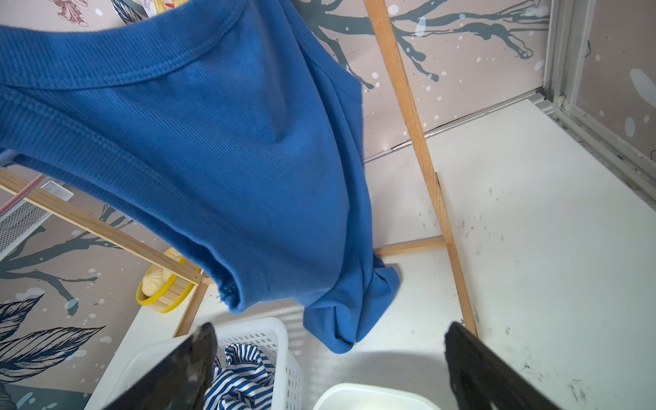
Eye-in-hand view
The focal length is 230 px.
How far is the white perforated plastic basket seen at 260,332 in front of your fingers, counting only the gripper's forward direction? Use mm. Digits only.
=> 147
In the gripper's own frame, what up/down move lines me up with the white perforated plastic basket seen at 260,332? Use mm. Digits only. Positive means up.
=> -204
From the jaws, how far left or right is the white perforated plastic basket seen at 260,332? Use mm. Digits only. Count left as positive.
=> 96
